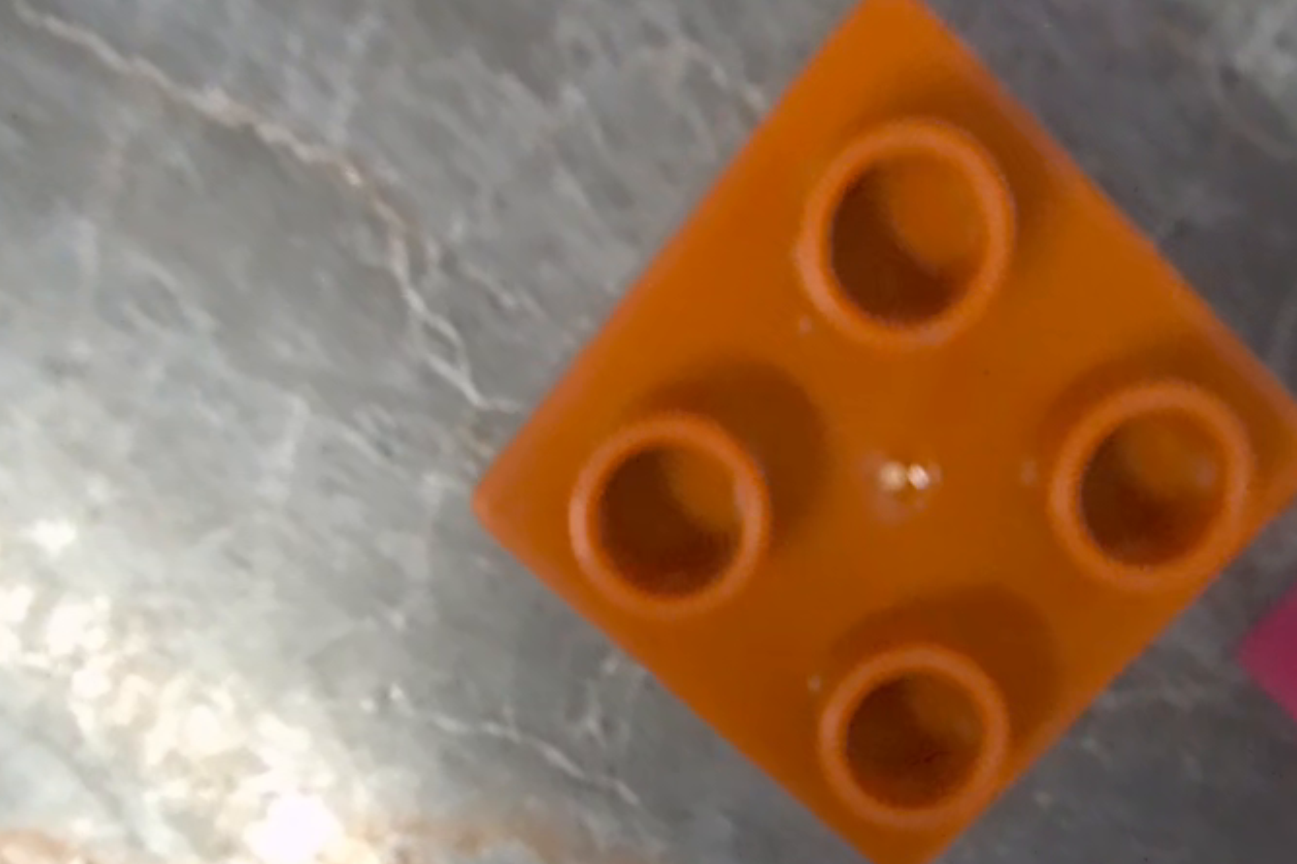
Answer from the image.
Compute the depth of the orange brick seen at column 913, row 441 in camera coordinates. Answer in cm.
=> 6.5 cm
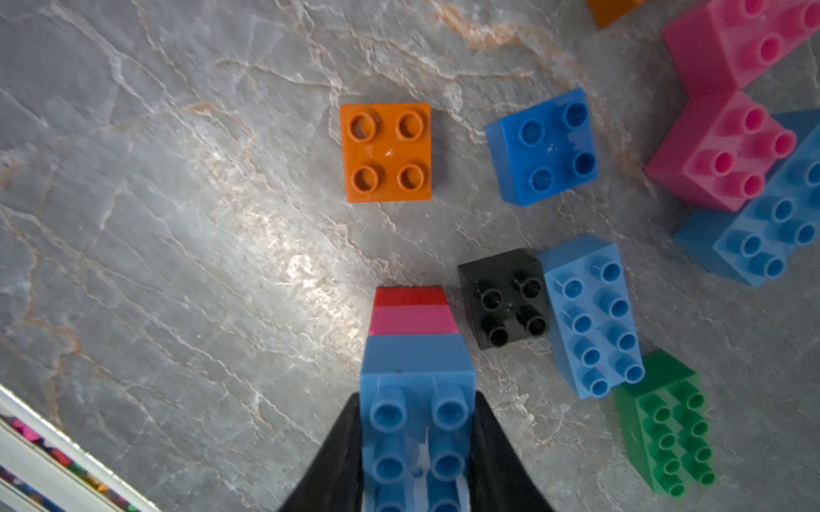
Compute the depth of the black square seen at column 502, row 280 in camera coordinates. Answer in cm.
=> 11.6 cm
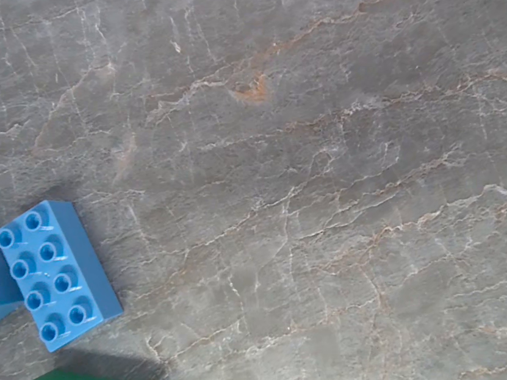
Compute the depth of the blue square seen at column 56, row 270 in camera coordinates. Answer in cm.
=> 20.3 cm
